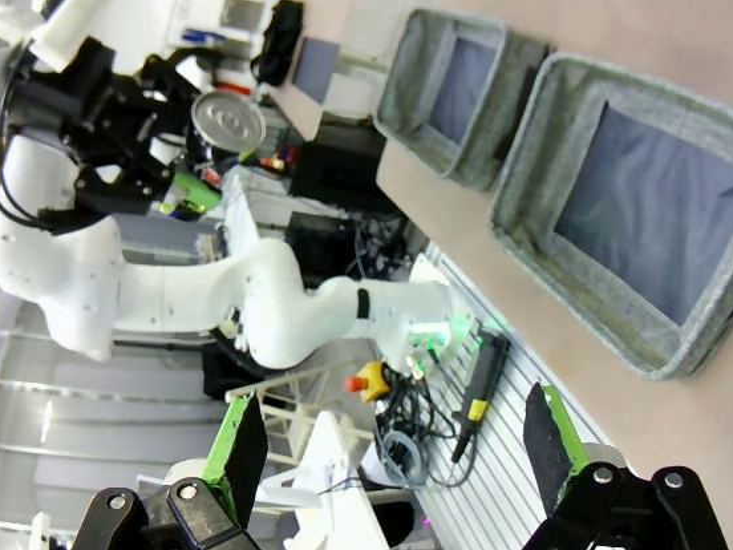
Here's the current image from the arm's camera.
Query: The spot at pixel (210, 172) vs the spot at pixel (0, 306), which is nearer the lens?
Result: spot at pixel (210, 172)
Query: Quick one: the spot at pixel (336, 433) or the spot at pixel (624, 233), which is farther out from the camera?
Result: spot at pixel (336, 433)
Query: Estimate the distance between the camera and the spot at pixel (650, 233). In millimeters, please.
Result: 420
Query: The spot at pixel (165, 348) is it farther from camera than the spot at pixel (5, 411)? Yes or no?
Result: yes
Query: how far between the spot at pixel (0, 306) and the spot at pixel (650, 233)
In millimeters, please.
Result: 4386
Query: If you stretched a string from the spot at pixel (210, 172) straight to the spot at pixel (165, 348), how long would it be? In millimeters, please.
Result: 4473
